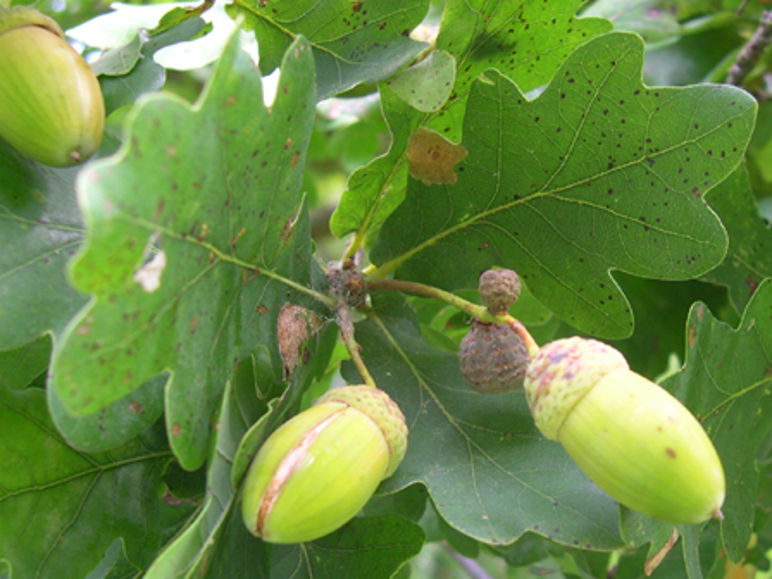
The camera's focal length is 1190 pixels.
Operator: Taking depth into account, what's the distance between the surface at column 73, row 371 and the green leaf located at column 192, row 245 in meters? Roughly is fine.
Robot: Best guess: 0.02 m.
Operator: The green leaf located at column 192, row 245 closer than 0.1 m to the lens? (Y/N)
Robot: N
Operator: Work out how far the surface at column 597, row 448 is from the camera's viewpoint. Give it in meters. Roughly is fine.
Robot: 0.15 m, roughly.
Operator: The surface at column 598, row 507 and the surface at column 73, row 371: which of them is farther from the lens?
Robot: I think the surface at column 598, row 507.
Operator: Can you tell how far the surface at column 479, row 448 is from the camera in meters? Roughly is fine.
Robot: The depth is 0.18 m.
